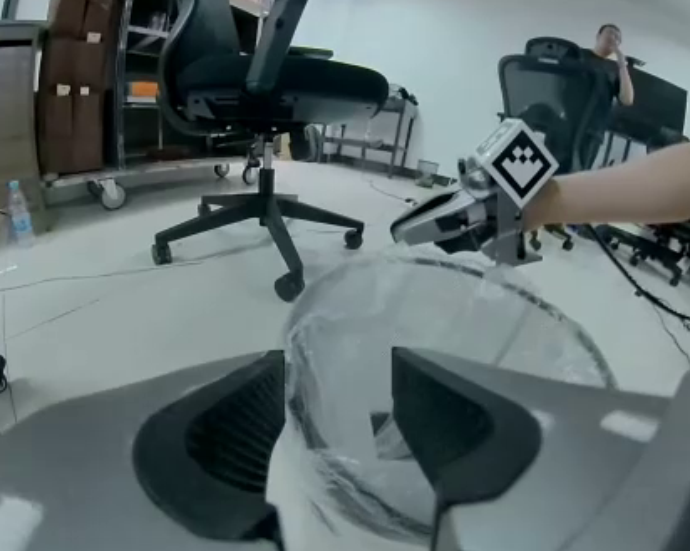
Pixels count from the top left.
[request] depth check: the point at x=399, y=89 beyond the point at x=359, y=114?
[reply] yes
[request] What's the depth to the point at x=349, y=185 (metres)?
[reply] 1.96
[request] Tell me how far it is between the point at x=399, y=89 and the point at x=161, y=79. In metres, please.
[reply] 2.52
[request] What is the depth value of the point at x=571, y=166 (metres)?
[reply] 0.94
[request] What depth would a depth sensor at the camera report for the point at x=161, y=79 (metres)?
[reply] 0.37
[request] How far away from the viewer does the point at x=525, y=176 sit (metres)?
[reply] 0.21
